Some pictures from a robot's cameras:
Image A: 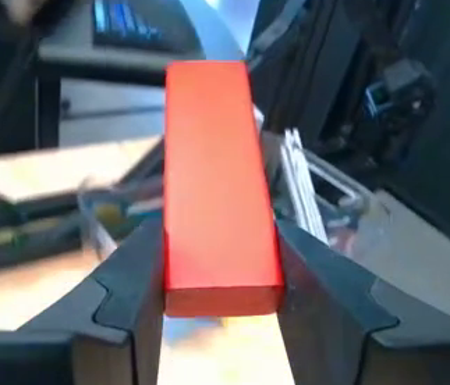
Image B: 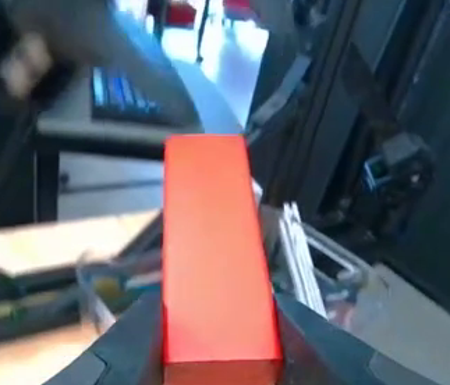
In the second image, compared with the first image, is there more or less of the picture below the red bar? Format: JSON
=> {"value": "less"}
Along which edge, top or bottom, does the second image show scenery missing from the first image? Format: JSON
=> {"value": "top"}
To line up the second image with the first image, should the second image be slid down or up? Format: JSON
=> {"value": "up"}
